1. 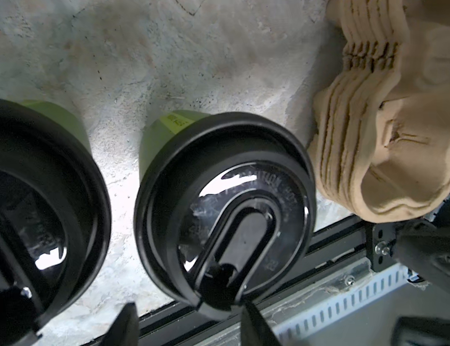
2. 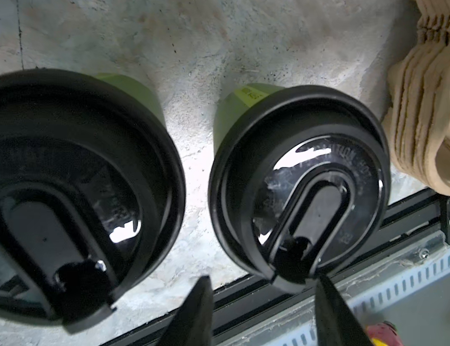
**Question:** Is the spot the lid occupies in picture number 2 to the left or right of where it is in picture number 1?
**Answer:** Right

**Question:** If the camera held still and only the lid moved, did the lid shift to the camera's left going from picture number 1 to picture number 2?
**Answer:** No

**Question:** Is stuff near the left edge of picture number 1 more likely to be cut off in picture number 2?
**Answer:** No

